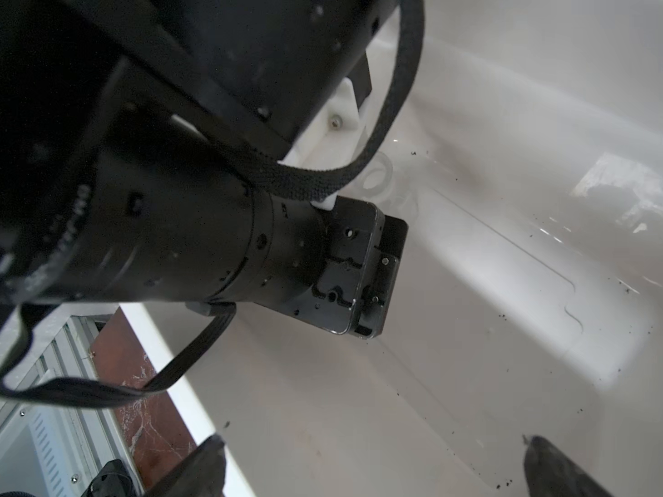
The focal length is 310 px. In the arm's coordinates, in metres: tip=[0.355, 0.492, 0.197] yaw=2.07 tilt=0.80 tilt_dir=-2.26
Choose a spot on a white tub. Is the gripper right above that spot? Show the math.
White tub: at (601, 146)
Going straight down, the gripper lands at: (445, 395)
Gap right in the image ~ 0.101 m
Gap up in the image ~ 0.124 m
Image right, in the arm's axes = (cos(yaw), sin(yaw)) = (cos(2.07), sin(2.07)) = (-0.479, 0.878)
Image up, in the arm's axes = (-sin(yaw), cos(yaw)) = (-0.878, -0.479)
Move = gap right * image right + gap up * image up = 0.101 * (-0.479, 0.878) + 0.124 * (-0.878, -0.479) = (-0.157, 0.029) m
Goal = tip + move = (0.355, 0.492) + (-0.157, 0.029) = (0.198, 0.521) m
Distance to move = sqrt((-0.157)**2 + 0.029**2) = 0.160 m
Lined up (within 0.02 m)? 0.160 >= 0.02, so no
